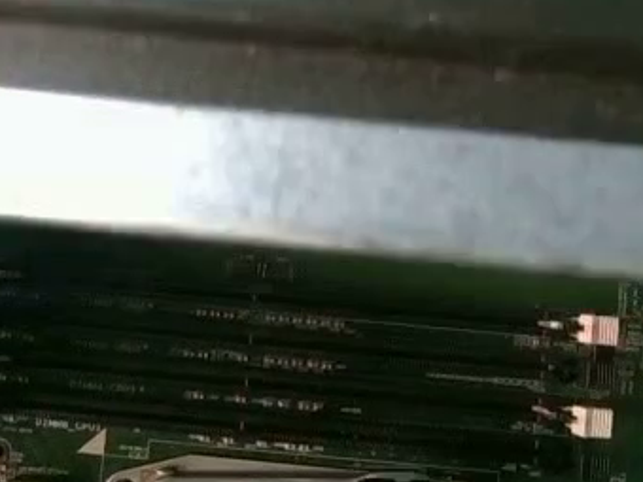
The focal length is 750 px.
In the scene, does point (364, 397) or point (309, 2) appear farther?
point (364, 397)

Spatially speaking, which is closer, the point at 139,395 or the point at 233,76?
the point at 233,76

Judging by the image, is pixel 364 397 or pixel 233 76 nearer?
pixel 233 76

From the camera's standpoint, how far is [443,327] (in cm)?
18.3

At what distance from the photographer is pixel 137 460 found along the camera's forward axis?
0.184 metres

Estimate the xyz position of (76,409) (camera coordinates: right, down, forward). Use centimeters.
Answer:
(-5.9, 4.1, 18.4)

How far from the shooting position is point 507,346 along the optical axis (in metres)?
0.181

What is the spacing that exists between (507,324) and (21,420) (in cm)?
12.1

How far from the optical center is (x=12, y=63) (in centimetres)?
3.8

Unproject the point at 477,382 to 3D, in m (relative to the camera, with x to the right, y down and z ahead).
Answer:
(0.038, 0.034, 0.181)

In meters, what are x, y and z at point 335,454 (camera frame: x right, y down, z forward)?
(0.004, 0.051, 0.182)

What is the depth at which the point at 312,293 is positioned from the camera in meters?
0.185

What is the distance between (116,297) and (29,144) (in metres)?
0.154

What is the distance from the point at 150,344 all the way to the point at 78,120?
153 millimetres

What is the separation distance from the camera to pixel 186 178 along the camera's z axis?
0.123 feet

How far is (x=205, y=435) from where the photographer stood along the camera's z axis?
0.603ft

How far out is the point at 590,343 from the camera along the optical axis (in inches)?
6.59

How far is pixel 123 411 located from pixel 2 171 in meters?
0.157

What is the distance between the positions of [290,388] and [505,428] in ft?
0.173

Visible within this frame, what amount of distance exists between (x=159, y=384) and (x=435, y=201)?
15.8 centimetres

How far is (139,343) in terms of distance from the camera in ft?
0.607
